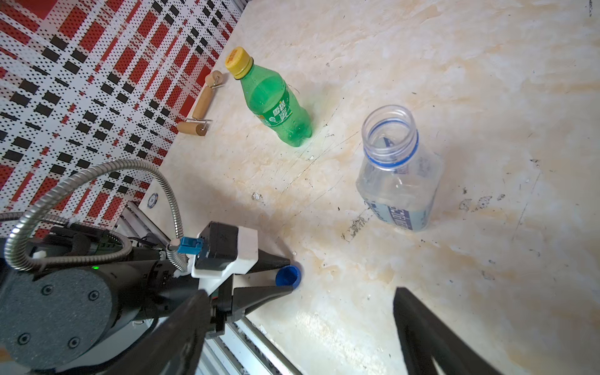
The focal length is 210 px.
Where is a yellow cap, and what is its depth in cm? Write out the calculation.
Location: (238, 63)
Edge pixels: (230, 72), (247, 54)
Apparent size = √((247 - 230)² + (72 - 54)²) = 25 px
Actual size ≈ 2.9 cm
Distance from the camera = focal length × actual size / apparent size = 210 × 2.9 / 25 = 24.4 cm
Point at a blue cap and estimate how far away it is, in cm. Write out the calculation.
Location: (288, 276)
Edge pixels: (277, 274), (301, 278)
Apparent size = √((301 - 277)² + (278 - 274)²) = 24 px
Actual size ≈ 3.5 cm
Distance from the camera = focal length × actual size / apparent size = 210 × 3.5 / 24 = 30.6 cm
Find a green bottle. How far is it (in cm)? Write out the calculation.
Location: (272, 102)
Edge pixels: (233, 50), (302, 142)
Apparent size = √((302 - 233)² + (142 - 50)²) = 115 px
Actual size ≈ 15.7 cm
Distance from the camera = focal length × actual size / apparent size = 210 × 15.7 / 115 = 28.7 cm
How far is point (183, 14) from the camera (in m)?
0.64
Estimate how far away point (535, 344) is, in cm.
16.9
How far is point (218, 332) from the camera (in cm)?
21.8
